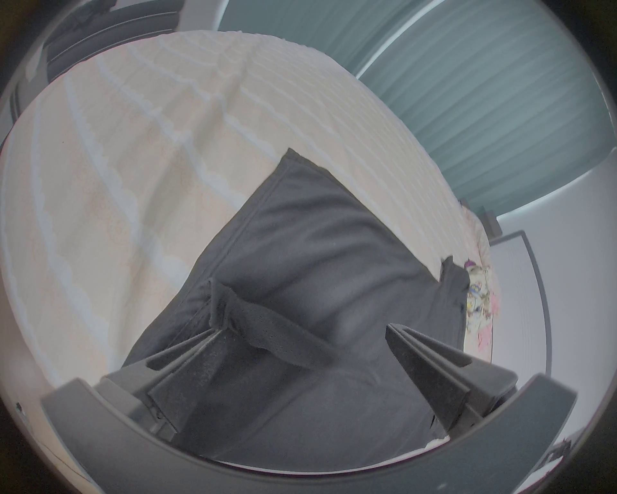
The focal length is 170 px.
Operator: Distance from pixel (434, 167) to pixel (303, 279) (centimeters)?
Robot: 114 cm.
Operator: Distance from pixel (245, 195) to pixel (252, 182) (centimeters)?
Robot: 2 cm.
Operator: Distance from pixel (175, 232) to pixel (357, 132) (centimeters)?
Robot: 39 cm.
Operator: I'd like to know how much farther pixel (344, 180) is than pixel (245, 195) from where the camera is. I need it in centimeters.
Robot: 8 cm.
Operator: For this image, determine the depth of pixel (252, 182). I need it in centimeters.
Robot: 15 cm.
